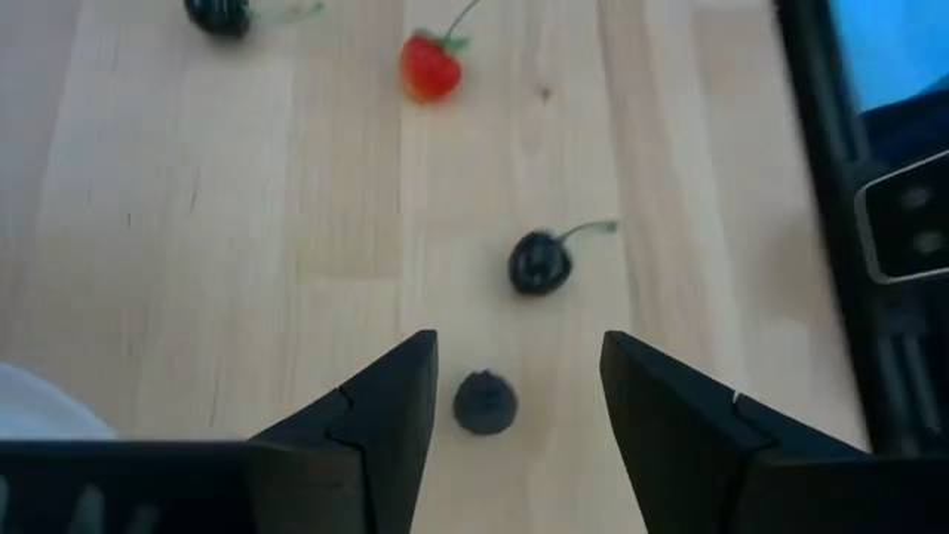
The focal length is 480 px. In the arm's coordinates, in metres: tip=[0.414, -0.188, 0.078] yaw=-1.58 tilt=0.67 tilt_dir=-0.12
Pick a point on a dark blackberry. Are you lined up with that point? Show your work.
Dark blackberry: pixel (485, 401)
Where the gripper would land if it went straight down: (490, 383)
Error right in the picture ≈ -0.002 m
Error up in the picture ≈ -0.007 m
Picture right, in the arm's axes = (cos(yaw), sin(yaw)) = (cos(-1.58), sin(-1.58)) = (-0.009, -1.000)
Picture up, in the arm's axes = (-sin(yaw), cos(yaw)) = (1.000, -0.009)
Move = error right × picture right + error up × picture up = -0.002 × (-0.009, -1.000) + (-0.007) × (1.000, -0.009) = (-0.007, 0.002) m
Target = tip + move = (0.414, -0.188) + (-0.007, 0.002) = (0.407, -0.186) m
Length of the move = √((-0.007)² + 0.002²) = 0.007 m
Lined up (within 0.02 m)? 0.007 < 0.02, so yes
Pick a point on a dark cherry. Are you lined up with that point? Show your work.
Dark cherry: pixel (540, 263)
Where the gripper would land if it went straight down: (490, 383)
Error right in the picture ≈ 0.018 m
Error up in the picture ≈ 0.043 m
Picture right, in the arm's axes = (cos(yaw), sin(yaw)) = (cos(-1.58), sin(-1.58)) = (-0.009, -1.000)
Picture up, in the arm's axes = (-sin(yaw), cos(yaw)) = (1.000, -0.009)
Move = error right × picture right + error up × picture up = 0.018 × (-0.009, -1.000) + 0.043 × (1.000, -0.009) = (0.043, -0.018) m
Target = tip + move = (0.414, -0.188) + (0.043, -0.018) = (0.457, -0.206) m
Length of the move = √(0.043² + (-0.018)²) = 0.047 m
Lined up (within 0.02 m)? 0.047 ≥ 0.02, so no
